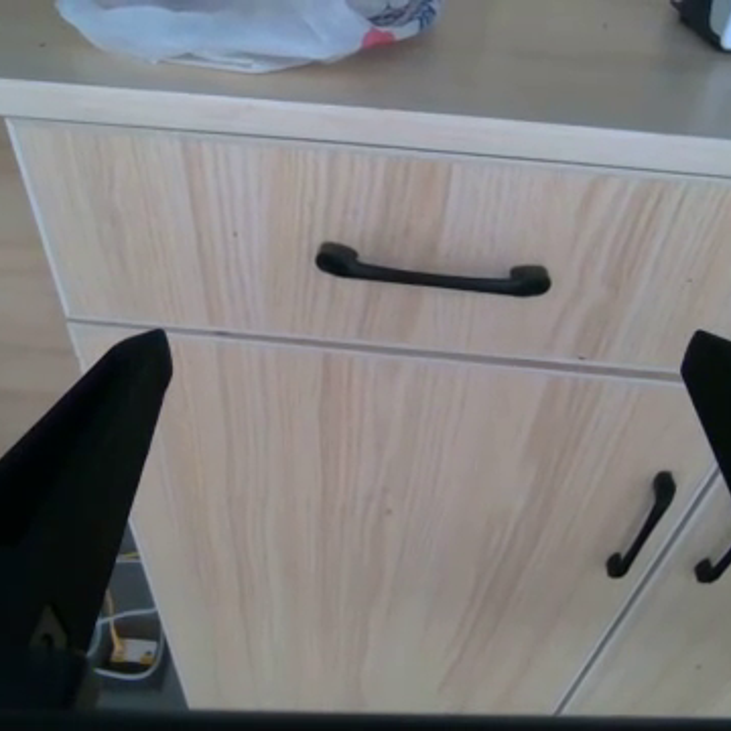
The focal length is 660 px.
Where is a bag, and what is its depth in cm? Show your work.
Pixel: (254, 37)
Endpoints: (86, 36), (409, 36)
Span in the image = 409 - 86 = 323 px
Actual span: about 16.6 cm
Distance from the camera = focal length * actual span / span in the image = 660 * 16.6 / 323 = 33.9 cm
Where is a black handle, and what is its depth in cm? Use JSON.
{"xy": [340, 262], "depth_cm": 36.0}
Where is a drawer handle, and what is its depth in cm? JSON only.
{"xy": [711, 569], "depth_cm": 55.3}
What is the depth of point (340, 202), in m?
0.348
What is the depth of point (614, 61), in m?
0.383
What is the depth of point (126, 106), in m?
0.318
